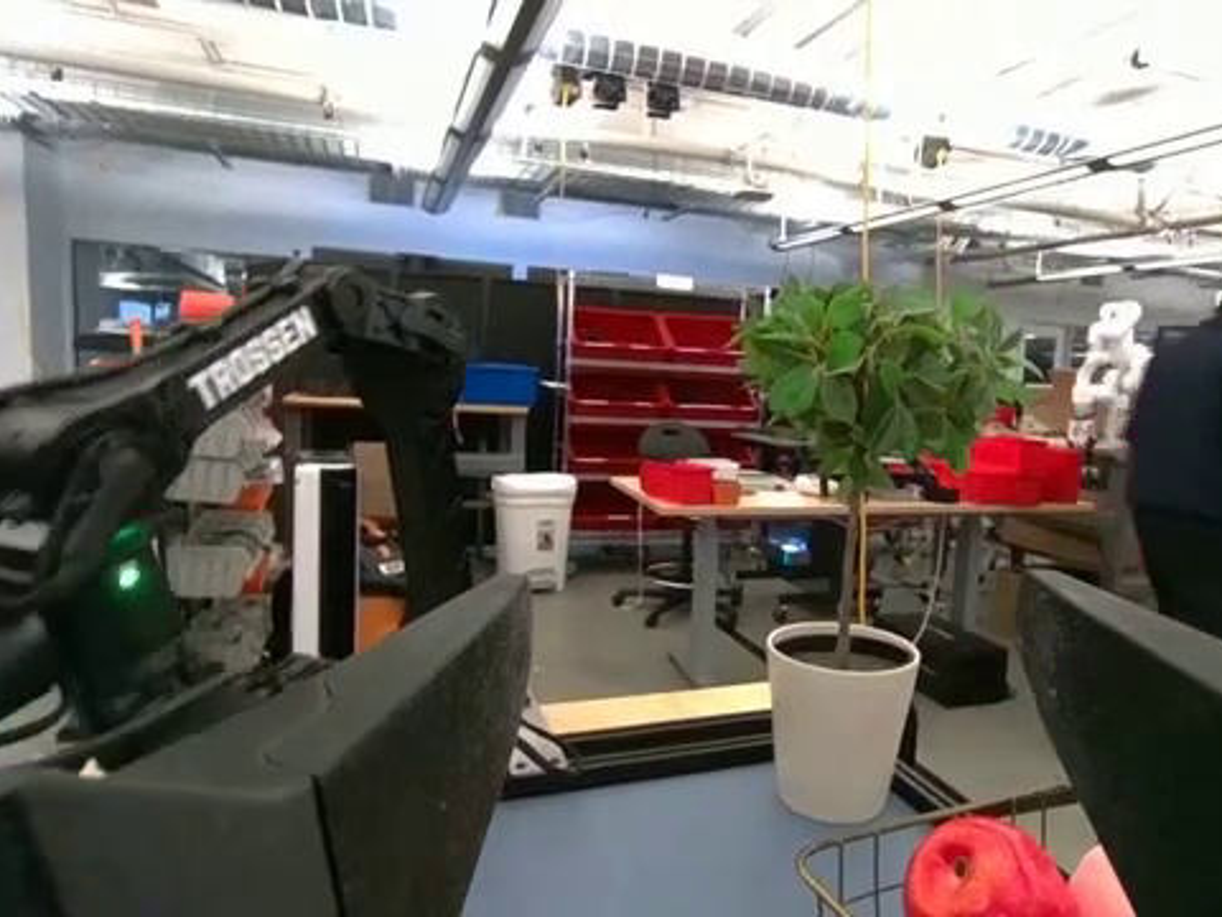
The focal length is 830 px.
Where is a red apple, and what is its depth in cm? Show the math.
Location: (981, 874)
Edge pixels: (910, 866), (1055, 866)
Apparent size = 1055 - 910 = 145 px
Physical size ≈ 7.0 cm
Distance = focal length * physical size / apparent size = 830 * 7.0 / 145 = 40.1 cm
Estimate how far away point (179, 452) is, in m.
0.395
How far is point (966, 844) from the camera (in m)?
0.406
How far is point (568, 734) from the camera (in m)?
0.780
